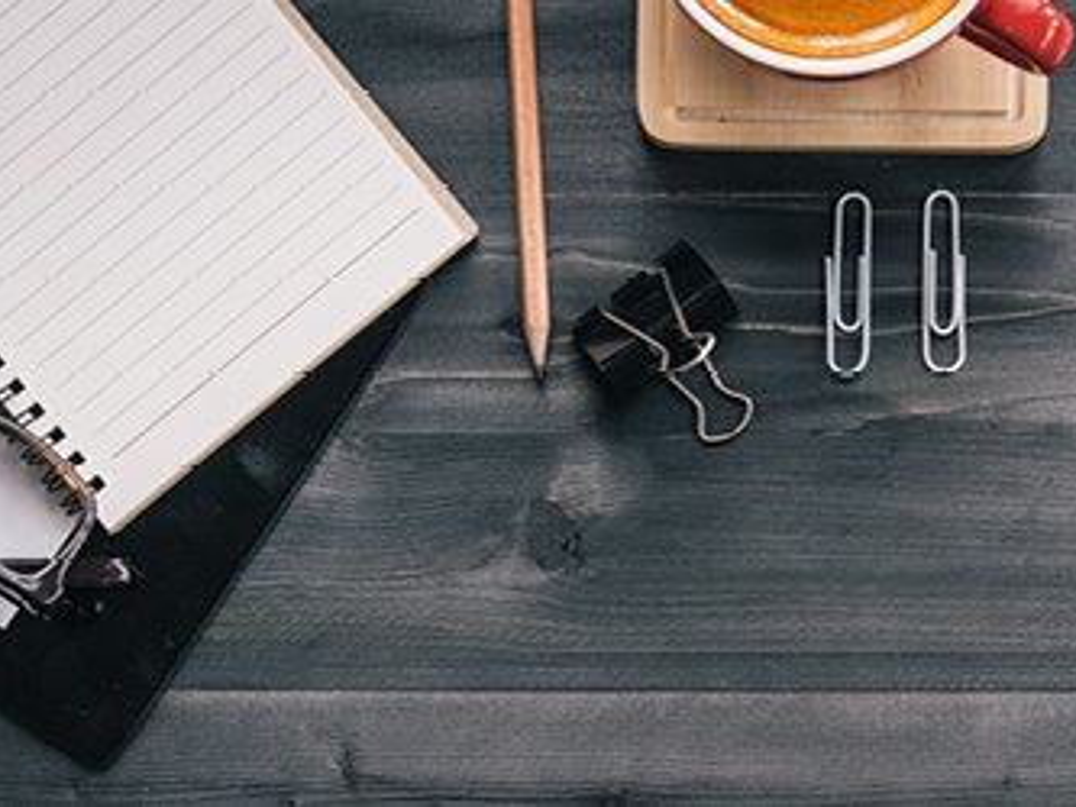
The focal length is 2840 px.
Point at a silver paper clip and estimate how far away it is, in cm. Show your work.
Position in the image: (932, 285)
Endpoints: (941, 188), (945, 372)
Span in pixels = √((945 − 941)² + (372 − 188)²) = 184 px
Real span ≈ 5.0 cm
Distance = focal length × real span / span in pixels = 2840 × 5.0 / 184 = 77.2 cm
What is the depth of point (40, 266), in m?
0.76
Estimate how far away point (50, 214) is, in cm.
76.2
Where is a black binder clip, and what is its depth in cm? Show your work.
Position in the image: (664, 334)
Endpoints: (631, 279), (731, 437)
Span in pixels = √((731 − 631)² + (437 − 279)²) = 187 px
Real span ≈ 5.0 cm
Distance = focal length × real span / span in pixels = 2840 × 5.0 / 187 = 75.9 cm
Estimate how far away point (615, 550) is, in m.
0.78
